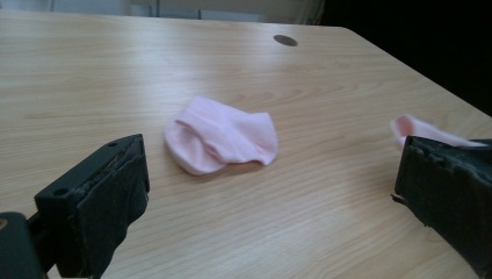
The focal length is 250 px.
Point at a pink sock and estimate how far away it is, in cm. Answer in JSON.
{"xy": [217, 136], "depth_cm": 22.3}
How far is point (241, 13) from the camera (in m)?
1.049
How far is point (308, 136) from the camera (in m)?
0.283
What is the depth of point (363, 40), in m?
0.610
